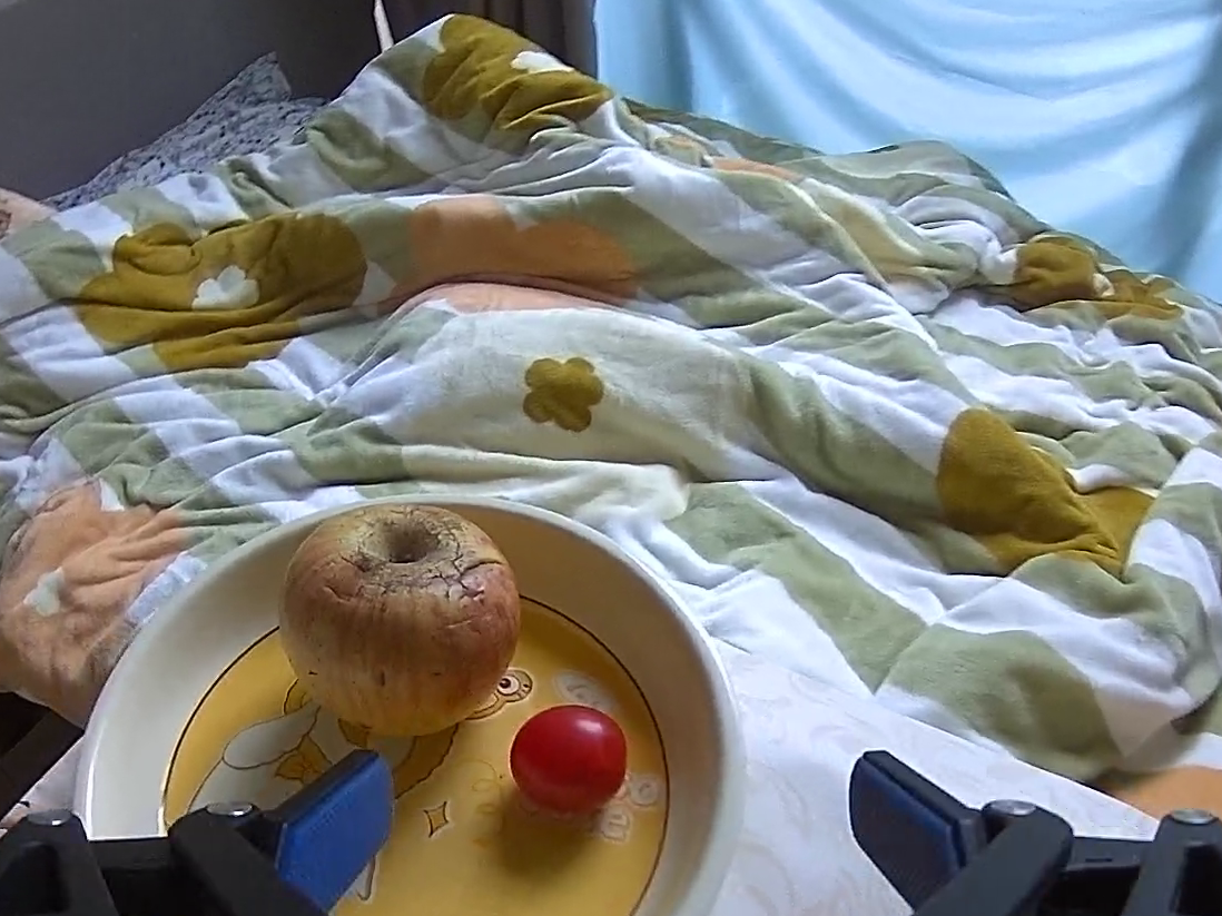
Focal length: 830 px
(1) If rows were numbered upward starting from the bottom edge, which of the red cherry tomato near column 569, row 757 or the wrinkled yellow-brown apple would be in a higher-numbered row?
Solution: the wrinkled yellow-brown apple
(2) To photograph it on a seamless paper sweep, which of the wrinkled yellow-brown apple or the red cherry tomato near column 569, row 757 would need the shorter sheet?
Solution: the red cherry tomato
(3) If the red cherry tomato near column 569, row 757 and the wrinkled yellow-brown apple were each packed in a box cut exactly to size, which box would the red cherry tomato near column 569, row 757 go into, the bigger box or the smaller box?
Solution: the smaller box
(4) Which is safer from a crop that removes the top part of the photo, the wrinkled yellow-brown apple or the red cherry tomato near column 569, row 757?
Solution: the red cherry tomato
